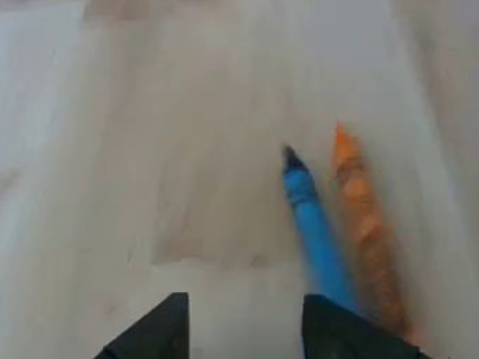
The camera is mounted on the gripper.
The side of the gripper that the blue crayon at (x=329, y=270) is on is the right.
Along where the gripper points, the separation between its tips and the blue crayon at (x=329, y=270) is 10 millimetres.
